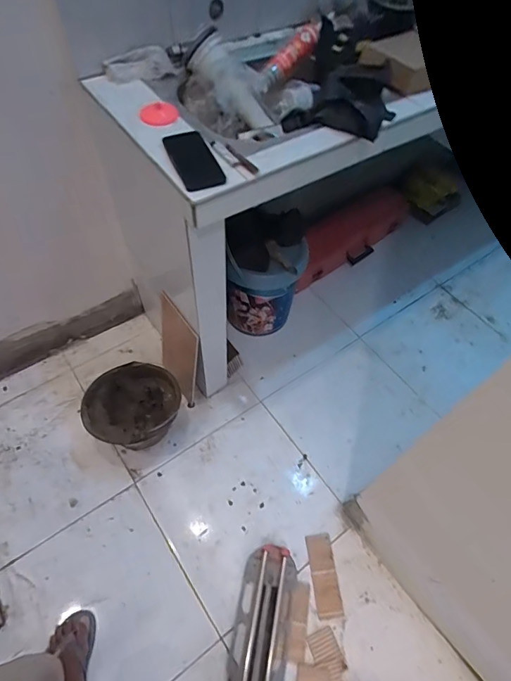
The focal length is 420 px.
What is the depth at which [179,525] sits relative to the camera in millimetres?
1282

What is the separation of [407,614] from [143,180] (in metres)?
1.422

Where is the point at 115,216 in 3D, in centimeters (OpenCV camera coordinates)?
(-42.6, -37.7, 126.6)

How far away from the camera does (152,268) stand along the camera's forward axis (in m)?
1.562

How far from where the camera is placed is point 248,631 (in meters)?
1.119

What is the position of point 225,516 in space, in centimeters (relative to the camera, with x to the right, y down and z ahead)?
(-9.3, 54.6, 129.8)

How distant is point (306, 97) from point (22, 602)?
1568mm

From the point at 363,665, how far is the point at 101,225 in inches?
56.98

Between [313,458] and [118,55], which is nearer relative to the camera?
[118,55]

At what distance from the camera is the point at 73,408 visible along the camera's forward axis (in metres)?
1.446

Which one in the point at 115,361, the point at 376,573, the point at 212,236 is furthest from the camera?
the point at 115,361

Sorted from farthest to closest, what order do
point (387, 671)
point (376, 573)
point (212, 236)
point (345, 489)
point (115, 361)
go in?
point (115, 361)
point (345, 489)
point (376, 573)
point (387, 671)
point (212, 236)

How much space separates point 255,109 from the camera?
3.617ft

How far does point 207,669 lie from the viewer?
107.9cm

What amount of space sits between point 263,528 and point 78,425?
70.6 centimetres

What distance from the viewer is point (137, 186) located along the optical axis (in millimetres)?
1195

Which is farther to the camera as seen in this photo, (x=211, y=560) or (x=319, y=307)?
(x=319, y=307)

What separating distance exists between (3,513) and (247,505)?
0.743 meters

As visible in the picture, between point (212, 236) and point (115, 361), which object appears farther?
point (115, 361)

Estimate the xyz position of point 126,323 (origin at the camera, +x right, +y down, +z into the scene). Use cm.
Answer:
(-51.6, -6.9, 167.0)

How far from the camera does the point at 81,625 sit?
1.088 metres

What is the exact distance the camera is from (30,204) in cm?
111.5

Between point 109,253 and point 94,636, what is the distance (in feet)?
3.642
